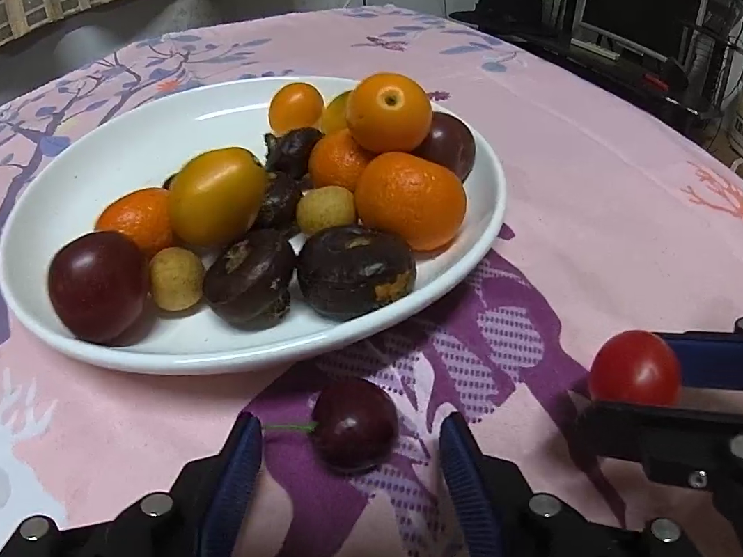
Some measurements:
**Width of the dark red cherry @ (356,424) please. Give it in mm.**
24 mm

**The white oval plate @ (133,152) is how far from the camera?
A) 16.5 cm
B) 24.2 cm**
B

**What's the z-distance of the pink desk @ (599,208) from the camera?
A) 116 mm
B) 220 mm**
B

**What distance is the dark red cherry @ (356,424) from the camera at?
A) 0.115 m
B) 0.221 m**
A

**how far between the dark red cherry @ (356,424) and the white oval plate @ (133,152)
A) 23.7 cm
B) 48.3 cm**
A

